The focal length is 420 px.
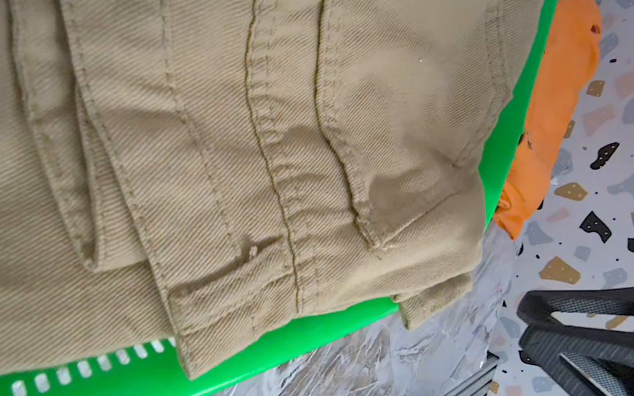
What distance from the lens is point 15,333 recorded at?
116 millimetres

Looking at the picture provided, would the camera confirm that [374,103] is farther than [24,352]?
Yes

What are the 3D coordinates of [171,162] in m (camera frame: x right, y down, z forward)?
(-0.052, -0.012, 0.144)

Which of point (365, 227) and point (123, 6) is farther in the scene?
point (365, 227)

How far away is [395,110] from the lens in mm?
222

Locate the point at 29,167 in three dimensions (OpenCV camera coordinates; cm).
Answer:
(-8.9, -0.9, 11.9)

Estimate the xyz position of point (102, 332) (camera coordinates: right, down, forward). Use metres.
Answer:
(-0.075, 0.044, 0.134)

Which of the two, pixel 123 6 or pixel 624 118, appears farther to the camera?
pixel 624 118

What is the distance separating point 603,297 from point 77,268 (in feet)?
0.84

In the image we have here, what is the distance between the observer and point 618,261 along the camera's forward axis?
688 mm

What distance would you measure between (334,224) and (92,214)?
4.26 inches

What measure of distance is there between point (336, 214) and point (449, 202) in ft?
0.27

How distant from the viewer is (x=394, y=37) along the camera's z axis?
0.669 ft

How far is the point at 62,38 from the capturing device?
114 millimetres

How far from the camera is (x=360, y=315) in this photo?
9.40 inches

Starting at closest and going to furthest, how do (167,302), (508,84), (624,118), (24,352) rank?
(24,352) < (167,302) < (508,84) < (624,118)

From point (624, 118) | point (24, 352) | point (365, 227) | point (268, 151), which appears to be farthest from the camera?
point (624, 118)

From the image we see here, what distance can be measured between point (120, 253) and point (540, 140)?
1.665ft

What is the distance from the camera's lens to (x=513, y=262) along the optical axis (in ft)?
2.29

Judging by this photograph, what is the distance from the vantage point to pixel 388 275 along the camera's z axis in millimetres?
225

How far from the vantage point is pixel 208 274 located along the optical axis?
15.8 centimetres

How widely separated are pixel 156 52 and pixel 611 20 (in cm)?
73.1
